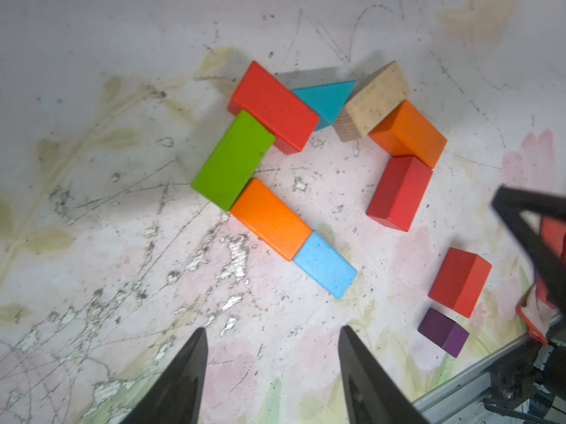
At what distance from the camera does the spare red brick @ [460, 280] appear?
about 25.9 cm
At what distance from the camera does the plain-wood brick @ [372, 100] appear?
about 19.0 cm
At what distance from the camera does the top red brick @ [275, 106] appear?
about 16.3 cm
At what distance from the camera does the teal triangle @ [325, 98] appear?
about 17.5 cm
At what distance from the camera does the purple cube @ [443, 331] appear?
about 26.0 cm
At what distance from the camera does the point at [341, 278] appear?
about 20.1 cm
